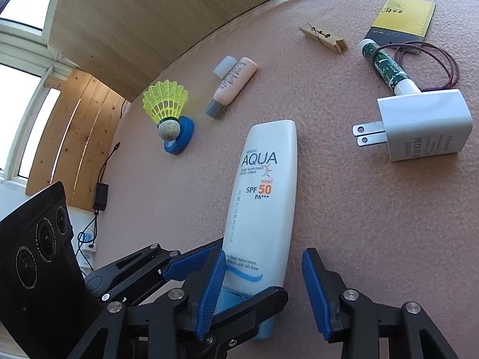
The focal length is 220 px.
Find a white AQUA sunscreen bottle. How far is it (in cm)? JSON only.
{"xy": [258, 229], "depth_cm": 12.0}
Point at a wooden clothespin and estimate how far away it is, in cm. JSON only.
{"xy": [326, 37], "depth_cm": 13.7}
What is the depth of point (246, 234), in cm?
12.2
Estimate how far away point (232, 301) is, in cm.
11.8
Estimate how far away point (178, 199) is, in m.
0.226
